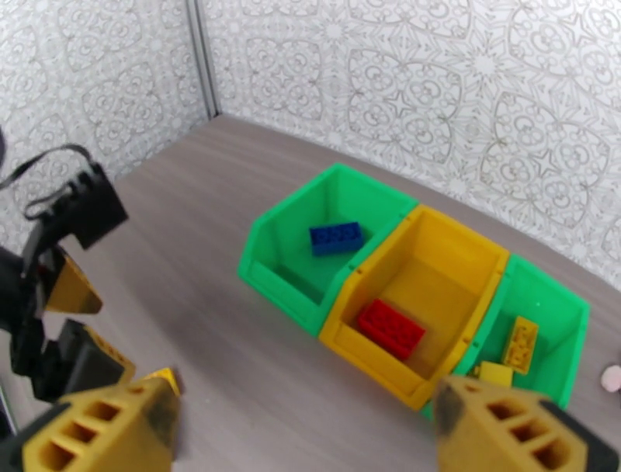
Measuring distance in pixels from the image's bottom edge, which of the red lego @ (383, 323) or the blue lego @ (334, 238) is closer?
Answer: the red lego
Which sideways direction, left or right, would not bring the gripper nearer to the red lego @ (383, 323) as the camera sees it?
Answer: left
